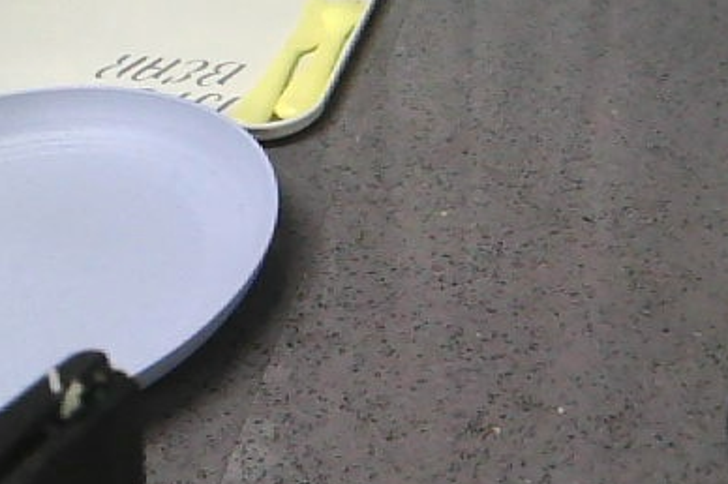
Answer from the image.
How far forward, along the gripper's axis, is the plate at (10, 233) from the tips of the jaws?
A: 125.8 cm
B: 265.0 cm
C: 28.4 cm
D: 59.8 cm
C

what's the side-to-side gap from the fingers to the plate at (10, 233)
A: 18.7 cm left
B: 18.7 cm right
A

